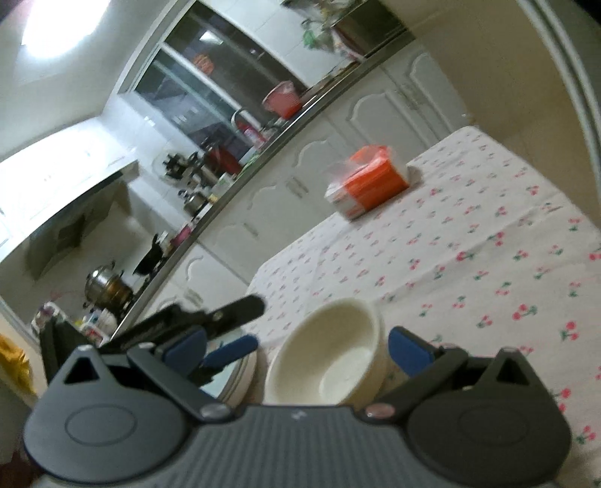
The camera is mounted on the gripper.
Q: Estimate the camera's range to the point at (192, 79). Reply in plain English.
A: Approximately 171 cm.
Q: Which one is closer to the lens, the point at (182, 53) or the point at (357, 53), in this image? Reply in plain English.
A: The point at (357, 53) is closer.
Q: What depth does the camera see the point at (126, 104) at? Reply in plain English.
A: I'd say 170 cm.
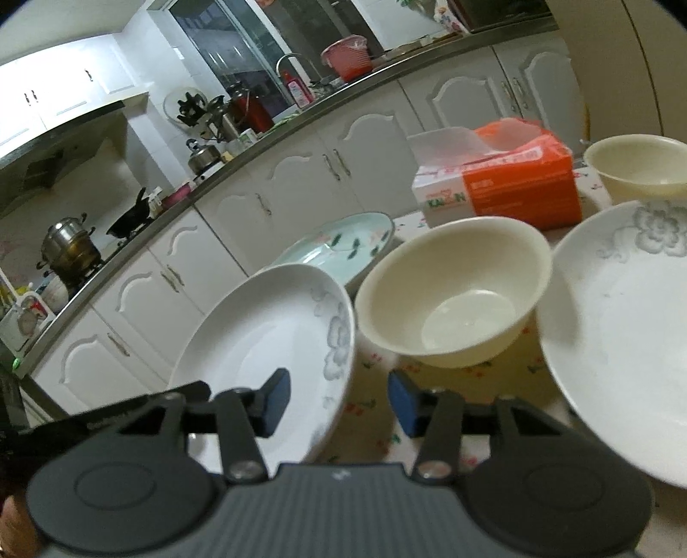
Q: Estimate the camera's range to the point at (282, 29). Reply in plain English.
A: Approximately 131 cm.
Q: What depth does the camera see the point at (219, 185) at? Reply in plain English.
A: I'd say 138 cm.
